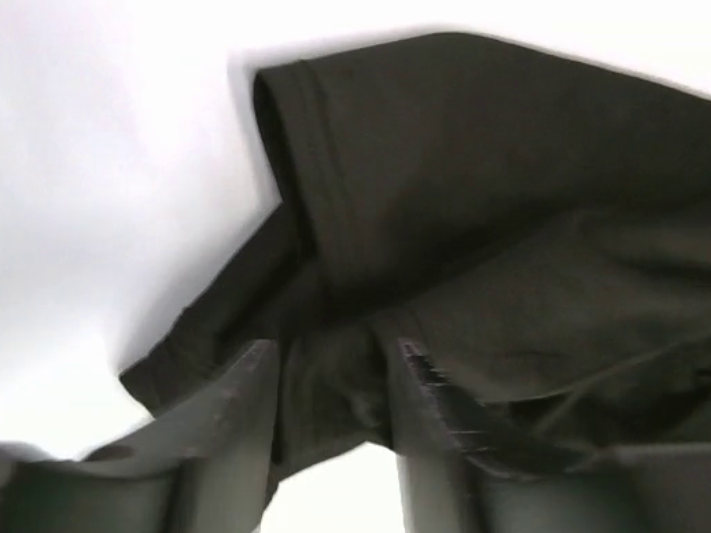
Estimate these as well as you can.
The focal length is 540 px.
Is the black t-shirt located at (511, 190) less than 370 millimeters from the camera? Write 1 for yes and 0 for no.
1
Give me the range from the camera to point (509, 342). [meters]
0.216 meters
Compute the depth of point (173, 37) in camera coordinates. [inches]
6.8 inches
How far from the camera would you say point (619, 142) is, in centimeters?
25.6 centimeters
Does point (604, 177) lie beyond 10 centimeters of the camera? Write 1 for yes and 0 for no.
1
